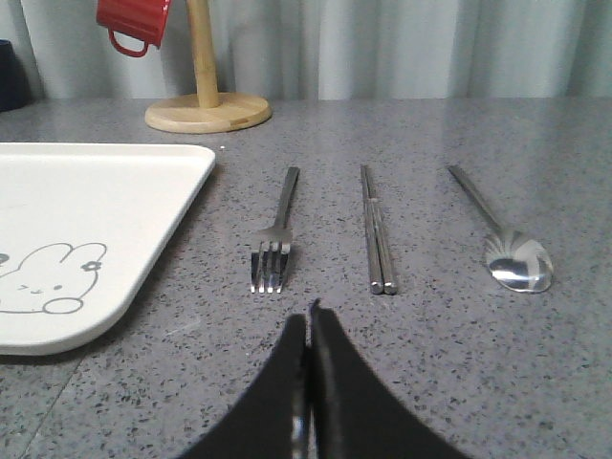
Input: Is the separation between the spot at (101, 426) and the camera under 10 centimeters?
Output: nope
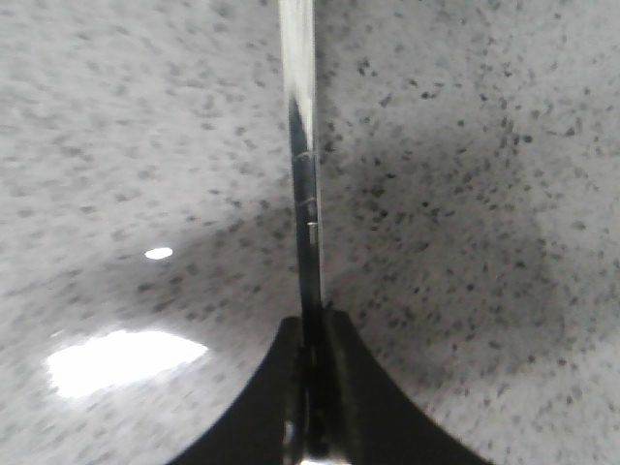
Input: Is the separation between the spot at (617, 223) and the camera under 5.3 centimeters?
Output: nope
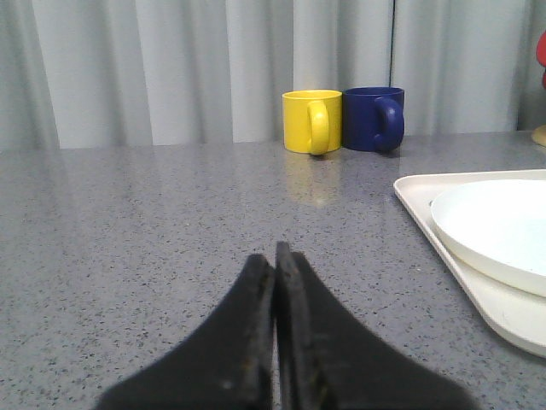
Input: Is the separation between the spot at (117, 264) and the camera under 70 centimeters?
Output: yep
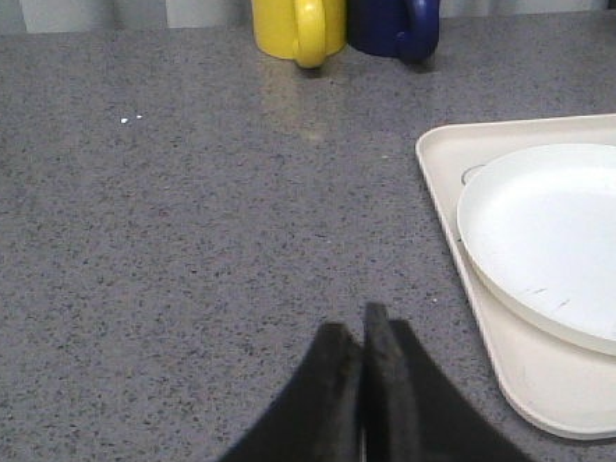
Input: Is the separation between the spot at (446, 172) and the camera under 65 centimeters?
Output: yep
